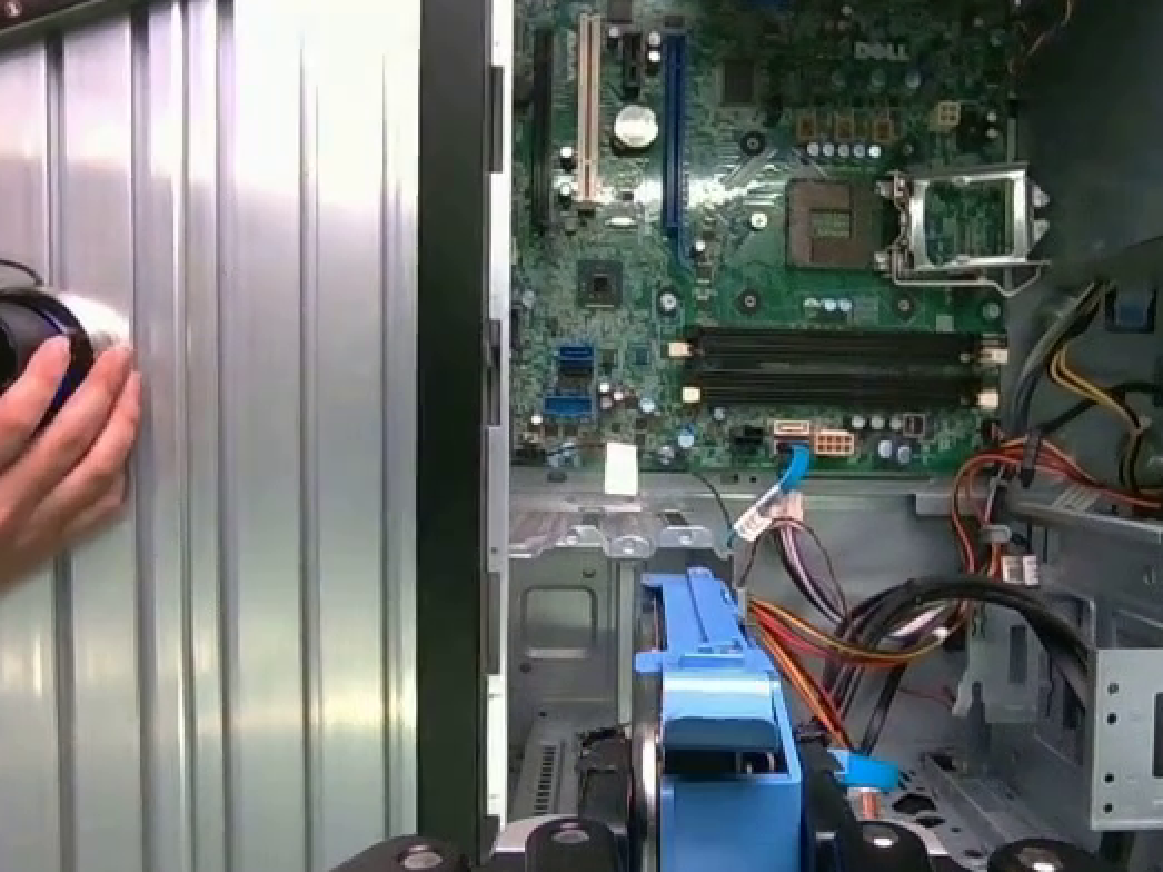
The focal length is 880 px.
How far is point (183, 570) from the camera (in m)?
0.429
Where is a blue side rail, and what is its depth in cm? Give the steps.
Position in the image: (717, 799)
Edges: (655, 771), (799, 758)
Apparent size = √((799 − 655)² + (771 − 758)²) = 145 px
Real size ≈ 2.2 cm
Distance from the camera = focal length × real size / apparent size = 880 × 2.2 / 145 = 13.4 cm
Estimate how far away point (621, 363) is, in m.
0.418
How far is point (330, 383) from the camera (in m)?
0.429
